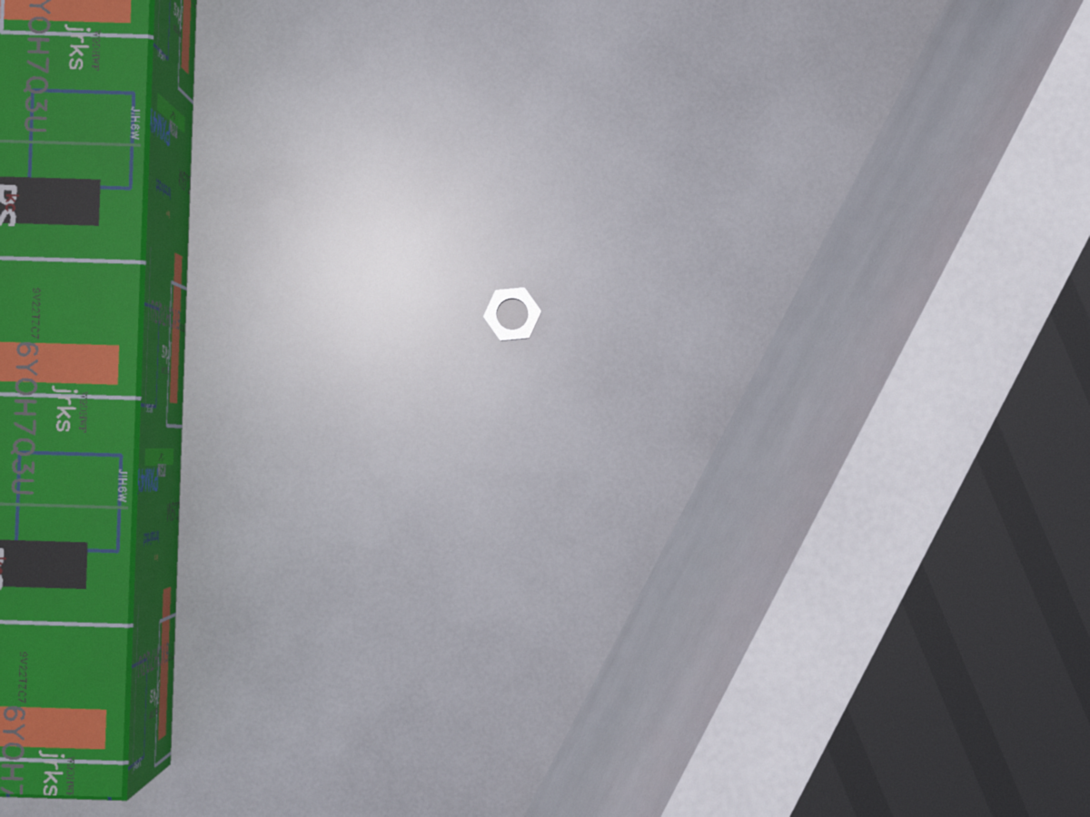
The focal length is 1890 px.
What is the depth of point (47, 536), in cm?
33.1
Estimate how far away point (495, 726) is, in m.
0.370
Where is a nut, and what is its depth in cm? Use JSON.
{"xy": [505, 297], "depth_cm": 36.7}
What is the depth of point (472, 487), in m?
0.371
